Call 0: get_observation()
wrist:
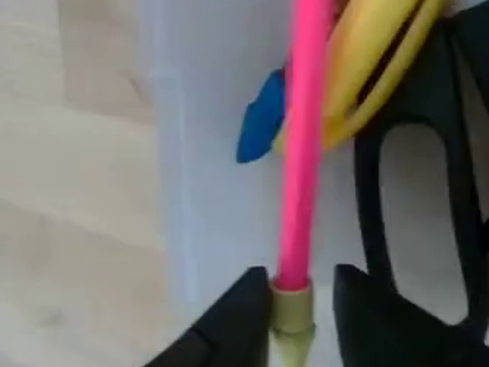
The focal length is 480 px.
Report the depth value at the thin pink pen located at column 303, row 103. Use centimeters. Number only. 7.9
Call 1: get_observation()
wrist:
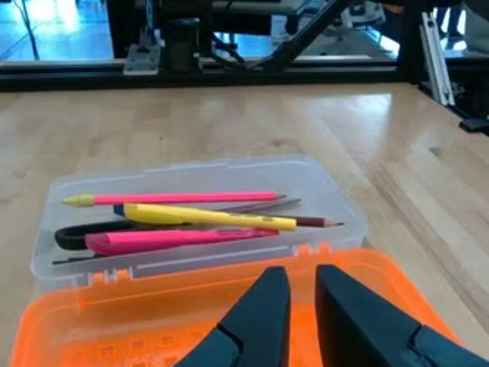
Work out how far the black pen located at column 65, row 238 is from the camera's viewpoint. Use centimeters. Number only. 34.3
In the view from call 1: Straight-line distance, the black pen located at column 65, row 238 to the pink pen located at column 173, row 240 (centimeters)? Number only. 7.9
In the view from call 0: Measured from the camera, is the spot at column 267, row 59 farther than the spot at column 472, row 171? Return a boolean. True
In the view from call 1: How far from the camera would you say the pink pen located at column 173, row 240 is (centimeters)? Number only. 33.7
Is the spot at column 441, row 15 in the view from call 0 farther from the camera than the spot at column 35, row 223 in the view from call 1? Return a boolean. False
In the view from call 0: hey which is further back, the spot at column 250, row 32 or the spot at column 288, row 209 spot at column 250, row 32
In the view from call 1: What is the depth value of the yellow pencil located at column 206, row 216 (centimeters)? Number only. 36.5
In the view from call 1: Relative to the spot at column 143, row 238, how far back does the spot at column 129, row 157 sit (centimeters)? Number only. 17.8
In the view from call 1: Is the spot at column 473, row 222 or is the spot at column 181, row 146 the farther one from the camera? spot at column 181, row 146
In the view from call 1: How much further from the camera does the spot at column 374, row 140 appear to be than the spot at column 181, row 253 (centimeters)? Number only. 22.0
